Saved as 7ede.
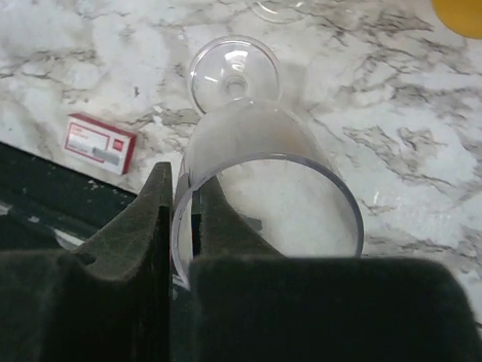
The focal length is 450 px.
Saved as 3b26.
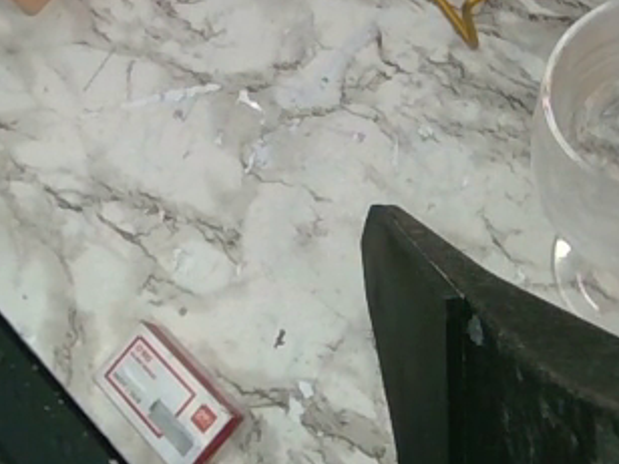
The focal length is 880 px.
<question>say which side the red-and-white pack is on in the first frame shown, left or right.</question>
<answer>Left.</answer>
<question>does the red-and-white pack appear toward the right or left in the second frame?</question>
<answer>Left.</answer>
